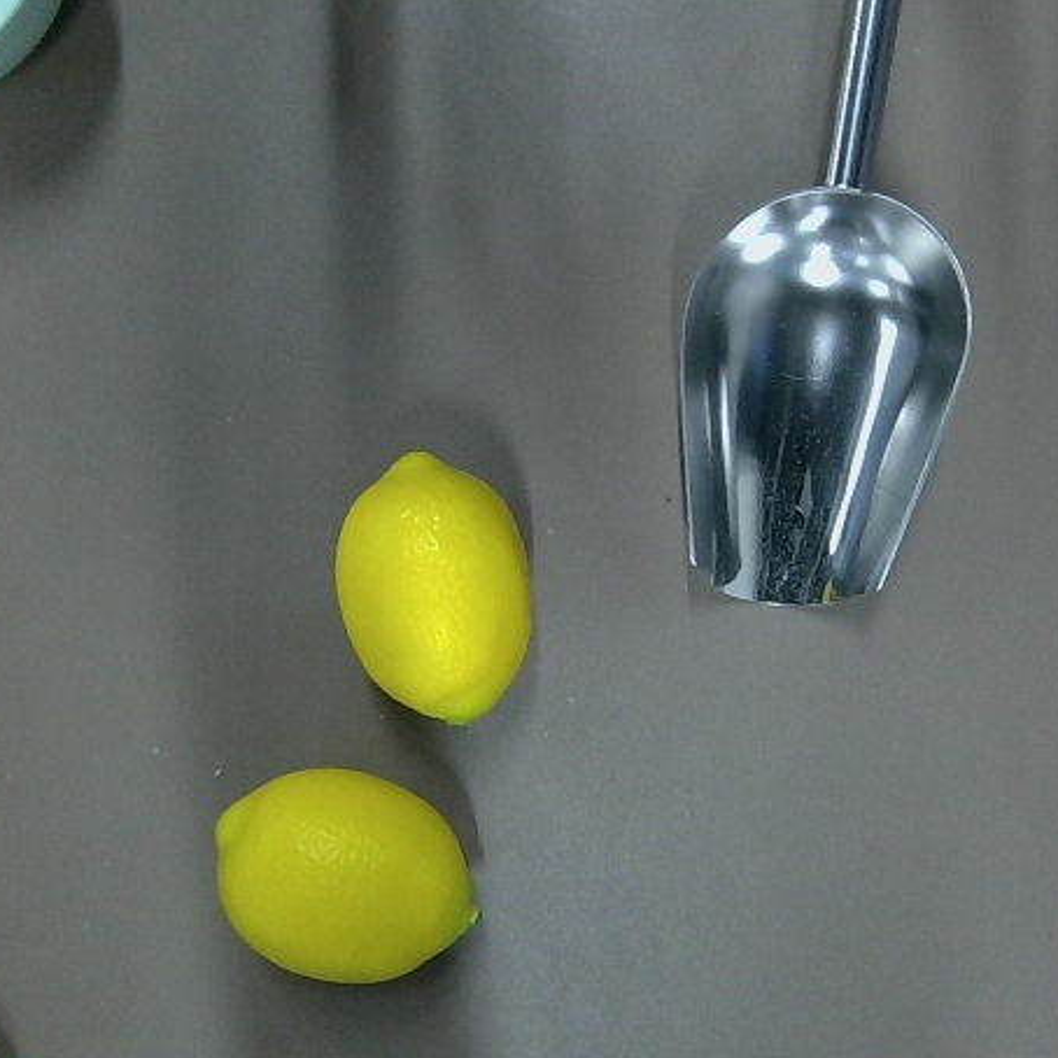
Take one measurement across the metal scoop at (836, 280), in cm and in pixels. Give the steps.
Actual size ≈ 8.9 cm
Edge pixels: (695, 280), (963, 280)
Size in pixels = 963 - 695 = 268 px
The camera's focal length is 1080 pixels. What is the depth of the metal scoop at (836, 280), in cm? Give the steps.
Distance from the camera = focal length × actual size / size in pixels = 1080 × 8.9 / 268 = 35.9 cm
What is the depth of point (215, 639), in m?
0.402
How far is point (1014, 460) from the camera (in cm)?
40.6
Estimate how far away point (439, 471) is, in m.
0.360
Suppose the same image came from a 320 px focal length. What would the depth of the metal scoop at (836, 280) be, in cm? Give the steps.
Distance from the camera = focal length × actual size / size in pixels = 320 × 8.9 / 268 = 10.6 cm
